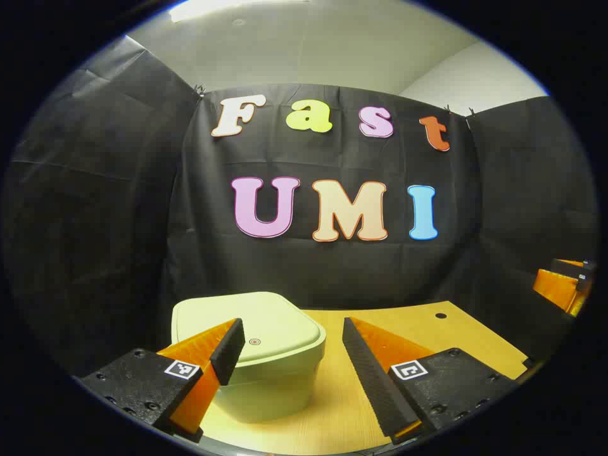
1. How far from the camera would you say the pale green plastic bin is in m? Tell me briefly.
Approximately 0.162 meters.
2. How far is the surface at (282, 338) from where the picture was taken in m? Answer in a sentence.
The surface at (282, 338) sits about 0.200 meters away.
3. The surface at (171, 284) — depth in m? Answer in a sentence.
I'd say 0.783 meters.
